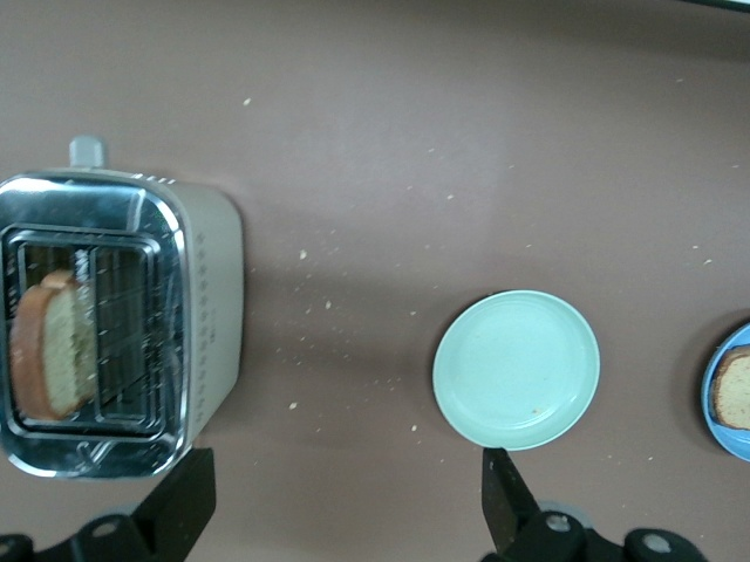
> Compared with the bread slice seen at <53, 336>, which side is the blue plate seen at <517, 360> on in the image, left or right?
right
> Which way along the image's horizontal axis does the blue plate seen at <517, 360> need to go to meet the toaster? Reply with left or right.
left
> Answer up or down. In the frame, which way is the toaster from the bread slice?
up
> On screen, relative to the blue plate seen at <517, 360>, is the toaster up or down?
up
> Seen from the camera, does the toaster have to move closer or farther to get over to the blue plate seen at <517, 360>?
farther
